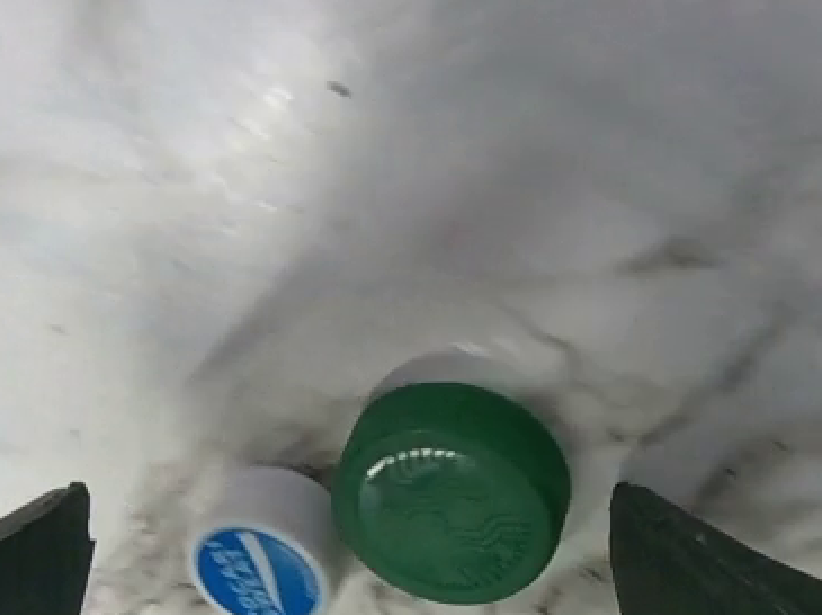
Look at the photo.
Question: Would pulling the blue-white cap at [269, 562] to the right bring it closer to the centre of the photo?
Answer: Yes.

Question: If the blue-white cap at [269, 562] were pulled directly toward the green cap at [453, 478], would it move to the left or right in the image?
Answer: Right.

